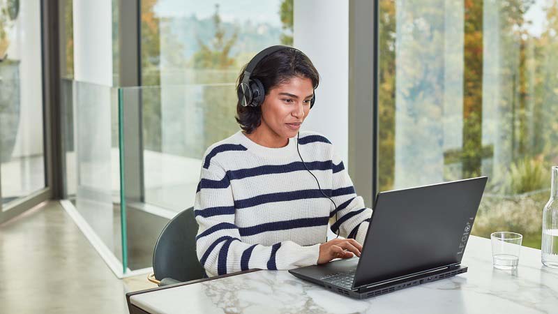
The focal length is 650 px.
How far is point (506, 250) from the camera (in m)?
1.654
